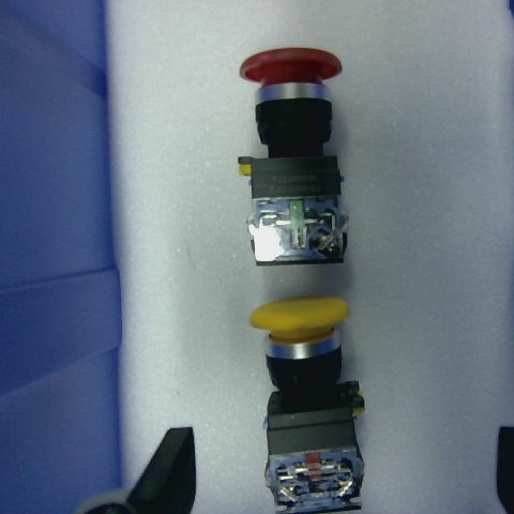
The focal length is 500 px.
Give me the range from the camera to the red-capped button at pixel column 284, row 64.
Looks like 17.5 centimeters.

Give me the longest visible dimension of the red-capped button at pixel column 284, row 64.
Around 3.6 centimeters long.

